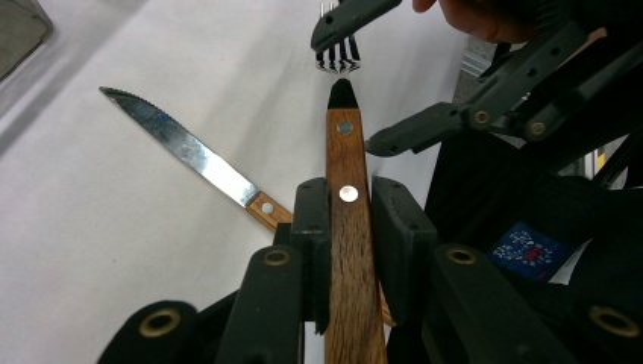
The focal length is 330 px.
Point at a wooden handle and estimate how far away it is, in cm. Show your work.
Location: (264, 208)
Edge pixels: (262, 222), (278, 203)
Size in the image = √((278 − 262)² + (222 − 203)²) = 25 px
Real size ≈ 1.3 cm
Depth = focal length × real size ÷ size in the image = 330 × 1.3 ÷ 25 = 17.2 cm
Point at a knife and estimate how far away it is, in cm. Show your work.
Location: (169, 132)
Edge pixels: (187, 165), (203, 145)
Size in the image = √((203 − 187)² + (165 − 145)²) = 26 px
Real size ≈ 1.4 cm
Depth = focal length × real size ÷ size in the image = 330 × 1.4 ÷ 26 = 17.8 cm
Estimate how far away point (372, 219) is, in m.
0.085
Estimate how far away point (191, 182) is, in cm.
17.7
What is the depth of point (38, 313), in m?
0.143
